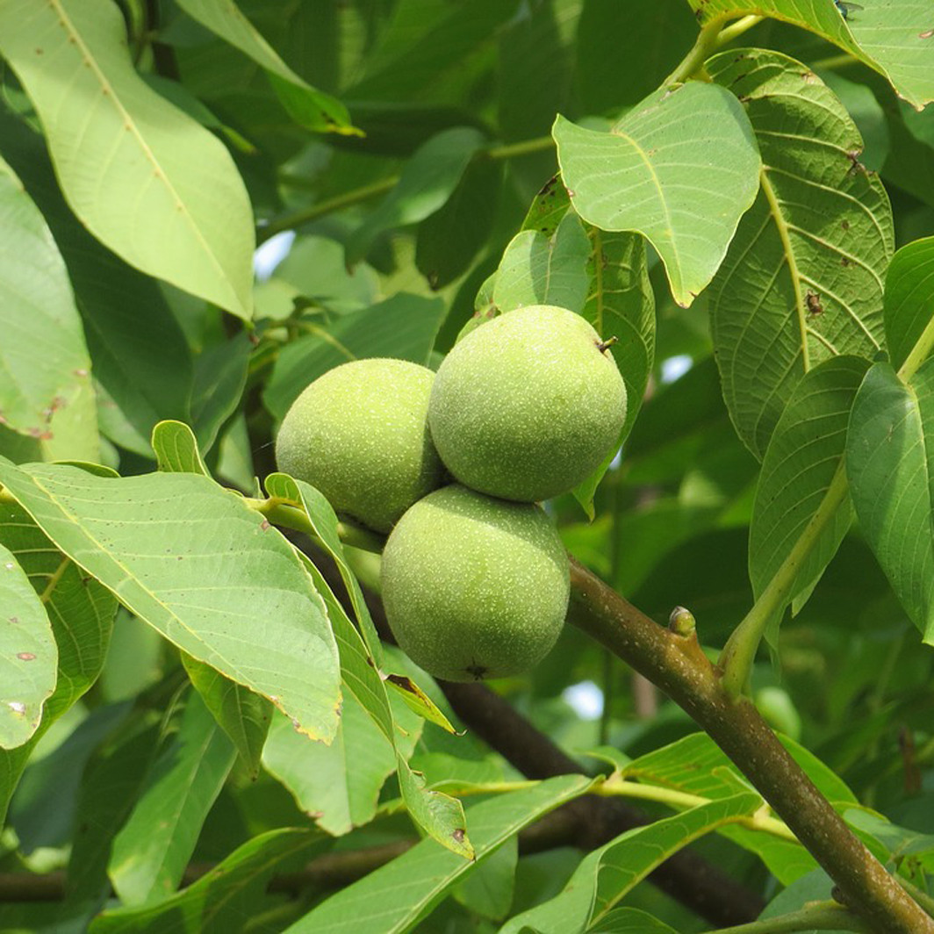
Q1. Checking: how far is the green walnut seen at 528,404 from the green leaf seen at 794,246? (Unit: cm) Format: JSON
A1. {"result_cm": 10.5}

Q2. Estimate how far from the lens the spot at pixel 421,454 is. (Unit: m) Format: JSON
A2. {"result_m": 0.488}

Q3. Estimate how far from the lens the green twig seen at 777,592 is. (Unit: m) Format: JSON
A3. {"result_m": 0.494}

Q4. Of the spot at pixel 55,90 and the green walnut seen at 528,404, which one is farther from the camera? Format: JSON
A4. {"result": "spot at pixel 55,90"}

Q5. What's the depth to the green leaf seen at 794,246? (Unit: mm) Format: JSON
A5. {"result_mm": 531}

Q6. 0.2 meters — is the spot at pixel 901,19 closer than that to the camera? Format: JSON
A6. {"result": false}

